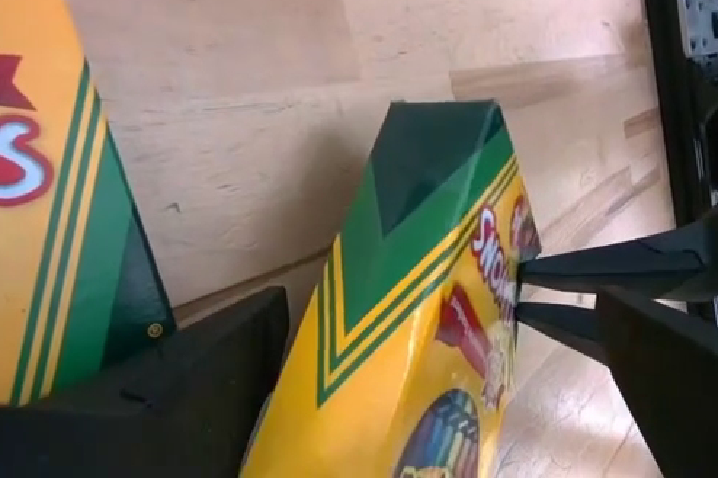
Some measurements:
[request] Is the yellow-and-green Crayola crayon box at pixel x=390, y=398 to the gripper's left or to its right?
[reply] left
